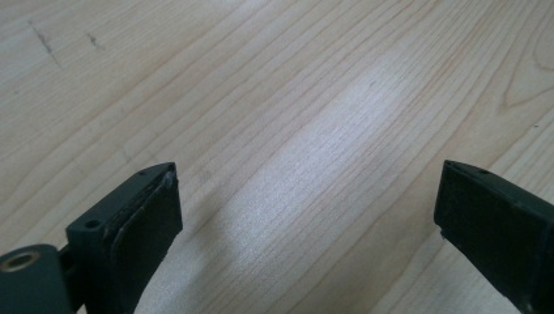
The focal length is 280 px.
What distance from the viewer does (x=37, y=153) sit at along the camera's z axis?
0.133 m

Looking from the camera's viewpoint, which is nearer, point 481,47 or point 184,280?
point 184,280

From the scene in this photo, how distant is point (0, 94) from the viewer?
14.6 centimetres

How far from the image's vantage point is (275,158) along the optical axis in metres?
0.124

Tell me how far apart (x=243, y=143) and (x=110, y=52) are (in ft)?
0.302

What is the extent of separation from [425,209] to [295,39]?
0.329 feet

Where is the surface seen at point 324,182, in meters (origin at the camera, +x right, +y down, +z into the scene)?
(0.020, 0.011, 0.119)

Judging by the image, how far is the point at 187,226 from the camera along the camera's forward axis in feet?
0.382

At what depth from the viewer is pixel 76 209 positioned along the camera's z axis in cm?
12.2

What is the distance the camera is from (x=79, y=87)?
0.144m

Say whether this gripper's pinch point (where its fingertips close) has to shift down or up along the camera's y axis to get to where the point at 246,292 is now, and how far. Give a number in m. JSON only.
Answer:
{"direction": "down", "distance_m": 0.044}

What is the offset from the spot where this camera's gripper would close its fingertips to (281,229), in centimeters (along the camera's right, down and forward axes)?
(-0.8, 2.2, 0.0)

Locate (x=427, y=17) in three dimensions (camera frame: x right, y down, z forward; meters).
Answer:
(0.077, -0.071, 0.144)

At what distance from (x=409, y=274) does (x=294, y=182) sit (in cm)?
5.5

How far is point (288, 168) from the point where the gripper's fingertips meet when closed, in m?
0.010

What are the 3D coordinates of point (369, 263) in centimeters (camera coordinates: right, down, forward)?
(3.5, 4.0, 10.7)

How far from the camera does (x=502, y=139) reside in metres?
0.120

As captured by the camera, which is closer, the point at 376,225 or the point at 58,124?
the point at 376,225

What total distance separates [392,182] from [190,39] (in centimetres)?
12.3

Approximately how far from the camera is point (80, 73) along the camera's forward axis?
0.147 meters

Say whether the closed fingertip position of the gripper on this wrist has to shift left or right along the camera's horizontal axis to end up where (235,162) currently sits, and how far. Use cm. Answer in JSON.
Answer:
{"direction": "left", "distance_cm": 2.8}

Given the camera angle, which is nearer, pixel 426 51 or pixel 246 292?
pixel 246 292

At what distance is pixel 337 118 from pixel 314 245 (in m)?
0.056

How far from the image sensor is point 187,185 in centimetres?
12.3

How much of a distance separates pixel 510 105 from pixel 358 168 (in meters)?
0.074
